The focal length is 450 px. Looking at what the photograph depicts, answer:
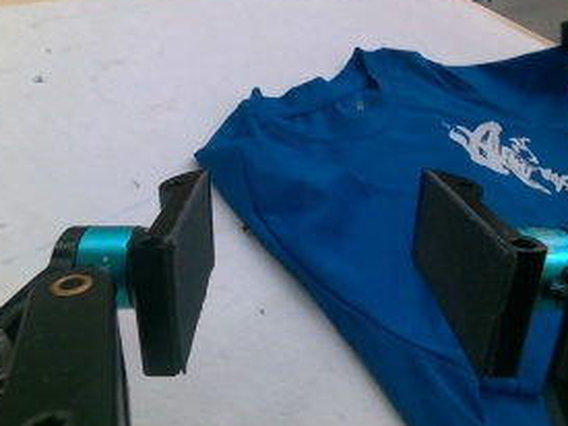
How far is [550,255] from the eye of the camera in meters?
0.08

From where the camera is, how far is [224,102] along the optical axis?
0.931ft

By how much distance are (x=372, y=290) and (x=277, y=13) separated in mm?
296

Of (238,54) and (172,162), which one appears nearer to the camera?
(172,162)

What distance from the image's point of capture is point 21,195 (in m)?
0.20

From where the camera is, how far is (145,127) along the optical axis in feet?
0.81

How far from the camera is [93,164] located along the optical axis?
0.722 feet

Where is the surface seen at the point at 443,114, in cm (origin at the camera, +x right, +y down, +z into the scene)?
(11.8, -7.3, 33.2)

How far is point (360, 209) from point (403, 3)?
370 mm

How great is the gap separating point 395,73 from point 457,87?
56mm

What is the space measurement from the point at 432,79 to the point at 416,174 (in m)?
0.12

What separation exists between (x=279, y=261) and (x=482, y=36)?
16.66 inches

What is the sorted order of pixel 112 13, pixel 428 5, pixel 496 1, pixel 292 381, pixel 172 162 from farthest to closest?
pixel 496 1 → pixel 428 5 → pixel 112 13 → pixel 172 162 → pixel 292 381

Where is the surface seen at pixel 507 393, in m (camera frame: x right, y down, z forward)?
(0.091, 0.073, 0.185)

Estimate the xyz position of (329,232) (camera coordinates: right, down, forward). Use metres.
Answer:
(0.022, 0.009, 0.217)

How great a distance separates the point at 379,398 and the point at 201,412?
0.222ft

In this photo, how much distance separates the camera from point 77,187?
207 millimetres

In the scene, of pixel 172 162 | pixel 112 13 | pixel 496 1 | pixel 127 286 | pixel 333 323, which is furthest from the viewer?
pixel 496 1

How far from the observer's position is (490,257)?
80 mm

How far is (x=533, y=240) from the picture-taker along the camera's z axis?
0.252 feet

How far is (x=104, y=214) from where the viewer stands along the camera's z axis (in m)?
0.20

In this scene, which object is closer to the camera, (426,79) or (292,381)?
(292,381)
